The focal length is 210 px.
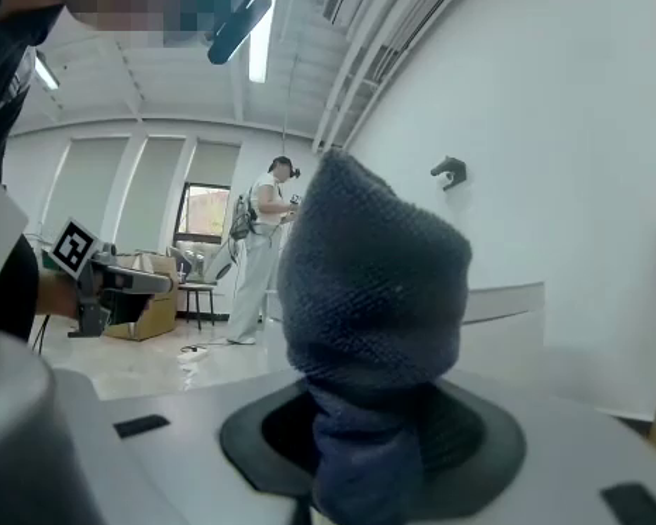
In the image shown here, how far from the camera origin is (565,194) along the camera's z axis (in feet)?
1.299

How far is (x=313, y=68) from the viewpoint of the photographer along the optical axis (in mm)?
1930

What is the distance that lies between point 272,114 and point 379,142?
1.851 meters

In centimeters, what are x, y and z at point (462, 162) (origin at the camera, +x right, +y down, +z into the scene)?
(62.2, -48.8, 82.5)

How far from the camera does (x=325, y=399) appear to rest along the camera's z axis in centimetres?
7.2

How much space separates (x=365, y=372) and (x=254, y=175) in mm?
3217

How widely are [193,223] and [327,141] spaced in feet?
7.088

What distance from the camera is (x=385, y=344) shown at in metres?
0.063

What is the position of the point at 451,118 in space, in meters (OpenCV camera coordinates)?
(0.648, -0.816, 0.916)

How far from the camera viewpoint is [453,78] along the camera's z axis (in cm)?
86.7

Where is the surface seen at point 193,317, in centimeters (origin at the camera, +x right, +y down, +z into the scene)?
(-164.3, 65.0, 244.8)

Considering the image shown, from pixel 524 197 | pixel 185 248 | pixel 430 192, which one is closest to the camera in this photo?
pixel 524 197

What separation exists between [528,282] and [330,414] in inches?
32.40

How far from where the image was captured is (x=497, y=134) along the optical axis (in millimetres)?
641

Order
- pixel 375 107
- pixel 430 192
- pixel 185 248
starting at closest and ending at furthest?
pixel 430 192 < pixel 375 107 < pixel 185 248

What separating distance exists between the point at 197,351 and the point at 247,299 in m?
0.512

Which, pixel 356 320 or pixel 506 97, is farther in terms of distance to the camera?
pixel 506 97

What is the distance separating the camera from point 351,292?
0.205 ft

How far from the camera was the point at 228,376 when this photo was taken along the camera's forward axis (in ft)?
3.417

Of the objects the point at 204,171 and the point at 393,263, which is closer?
the point at 393,263

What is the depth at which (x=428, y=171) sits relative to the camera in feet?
3.651

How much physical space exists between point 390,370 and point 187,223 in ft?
11.345

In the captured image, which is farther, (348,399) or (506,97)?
(506,97)
